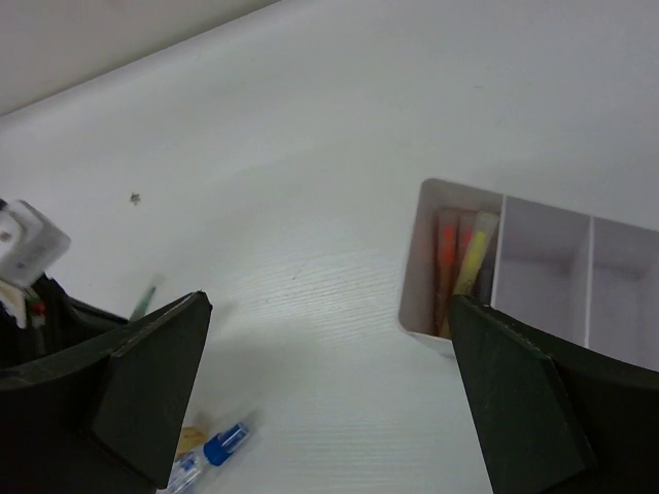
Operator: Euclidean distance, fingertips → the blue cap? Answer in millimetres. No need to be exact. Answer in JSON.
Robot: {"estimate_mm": 269}
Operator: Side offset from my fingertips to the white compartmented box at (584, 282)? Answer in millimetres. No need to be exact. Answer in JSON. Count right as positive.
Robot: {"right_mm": 165}
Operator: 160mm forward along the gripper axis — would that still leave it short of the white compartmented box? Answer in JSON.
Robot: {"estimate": false}
